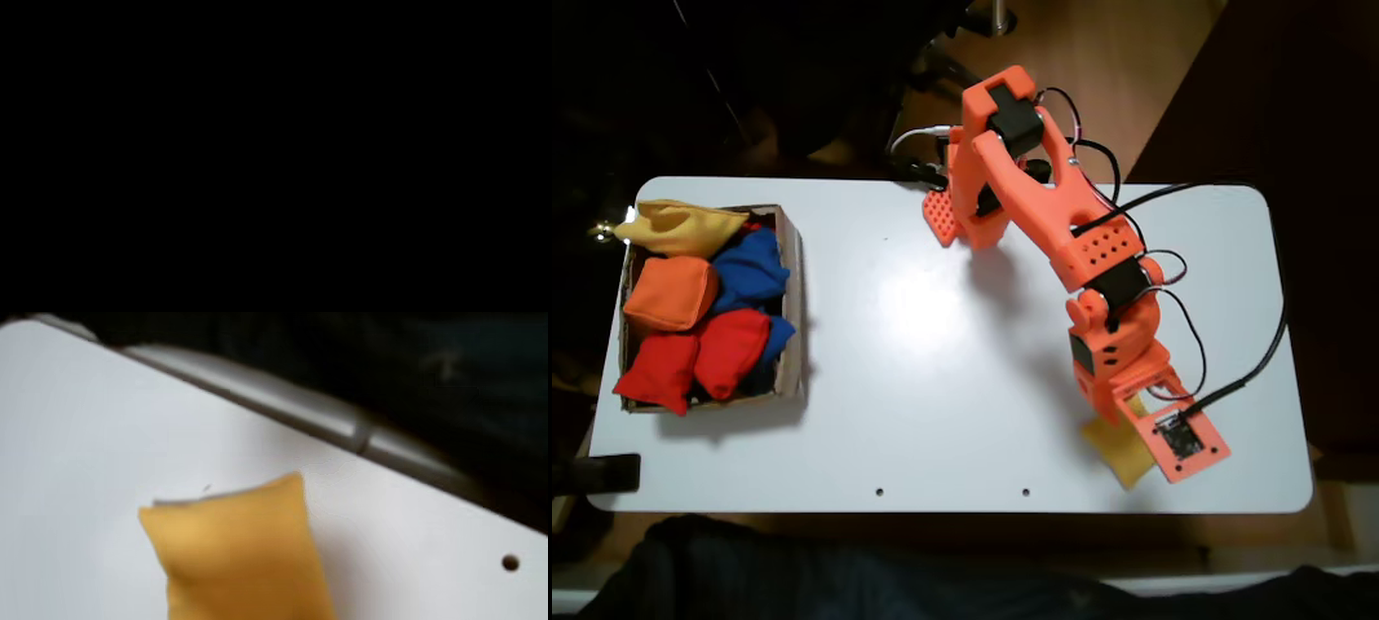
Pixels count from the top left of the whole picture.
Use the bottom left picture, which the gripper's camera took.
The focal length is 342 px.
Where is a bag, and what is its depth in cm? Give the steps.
Location: (239, 570)
Endpoints: (168, 586), (317, 554)
Apparent span = √((317 − 168)² + (586 − 554)²) = 152 px
True span ≈ 8.1 cm
Depth = focal length × true span / apparent span = 342 × 8.1 / 152 = 18.2 cm
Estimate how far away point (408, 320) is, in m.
0.238
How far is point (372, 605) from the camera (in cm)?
18.6
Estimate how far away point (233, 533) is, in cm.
18.3
